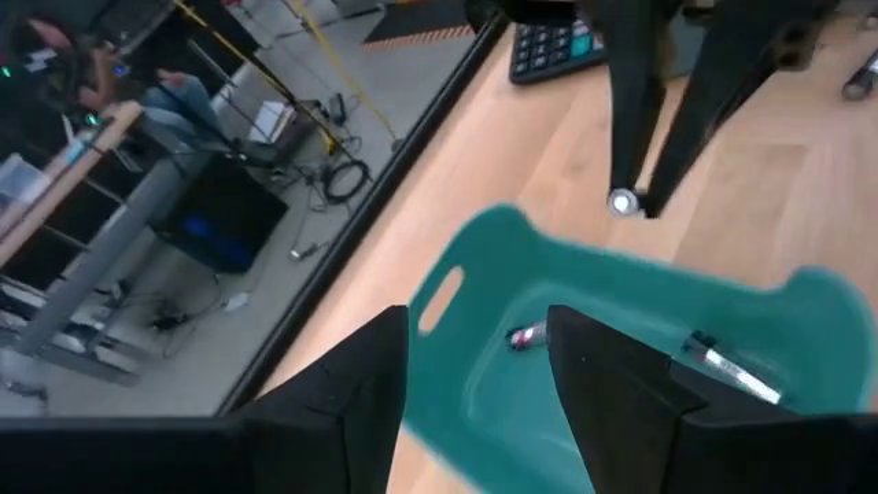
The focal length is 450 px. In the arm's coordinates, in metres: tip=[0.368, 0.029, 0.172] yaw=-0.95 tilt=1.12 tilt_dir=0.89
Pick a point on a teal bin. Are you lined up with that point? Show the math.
Teal bin: at (793, 330)
Going straight down, the gripper lands at: (631, 484)
Offset right in the picture ≈ 0.091 m
Offset up in the picture ≈ 0.046 m
Picture right, in the arm's axes = (cos(yaw), sin(yaw)) = (cos(-0.95), sin(-0.95)) = (0.582, -0.813)
Picture up, in the arm's axes = (-sin(yaw), cos(yaw)) = (0.813, 0.582)
Move = offset right * picture right + offset up * picture up = 0.091 * (0.582, -0.813) + 0.046 * (0.813, 0.582) = (0.090, -0.047) m
New position = tip + move = (0.368, 0.029) + (0.090, -0.047) = (0.458, -0.018) m
Distance to move = sqrt(0.090^2 + (-0.047)^2) = 0.102 m
Lined up (within 0.02 m)? 0.102 >= 0.02, so no
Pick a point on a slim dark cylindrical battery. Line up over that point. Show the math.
Slim dark cylindrical battery: at (858, 88)
Going straight down, the gripper lands at: (631, 484)
Offset right in the picture ≈ 0.199 m
Offset up in the picture ≈ 0.208 m
Picture right, in the arm's axes = (cos(yaw), sin(yaw)) = (cos(-0.95), sin(-0.95)) = (0.582, -0.813)
Picture up, in the arm's axes = (-sin(yaw), cos(yaw)) = (0.813, 0.582)
Move = offset right * picture right + offset up * picture up = 0.199 * (0.582, -0.813) + 0.208 * (0.813, 0.582) = (0.285, -0.041) m
New position = tip + move = (0.368, 0.029) + (0.285, -0.041) = (0.653, -0.012) m
Distance to move = sqrt(0.285^2 + (-0.041)^2) = 0.288 m
Lined up to begin with (within 0.02 m)? 0.288 >= 0.02, so no
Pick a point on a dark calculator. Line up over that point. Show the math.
Dark calculator: at (553, 50)
Going straight down, the gripper lands at: (631, 484)
Offset right in the picture ≈ 0.033 m (as if seen from straight overhead; perspective puts the point's pixel left of the landing spot)
Offset up in the picture ≈ 0.398 m
Picture right, in the arm's axes = (cos(yaw), sin(yaw)) = (cos(-0.95), sin(-0.95)) = (0.582, -0.813)
Picture up, in the arm's axes = (-sin(yaw), cos(yaw)) = (0.813, 0.582)
Move = offset right * picture right + offset up * picture up = 0.033 * (0.582, -0.813) + 0.398 * (0.813, 0.582) = (0.343, 0.205) m
New position = tip + move = (0.368, 0.029) + (0.343, 0.205) = (0.711, 0.234) m
Distance to move = sqrt(0.343^2 + 0.205^2) = 0.400 m
Lined up to begin with (within 0.02 m)? 0.400 >= 0.02, so no
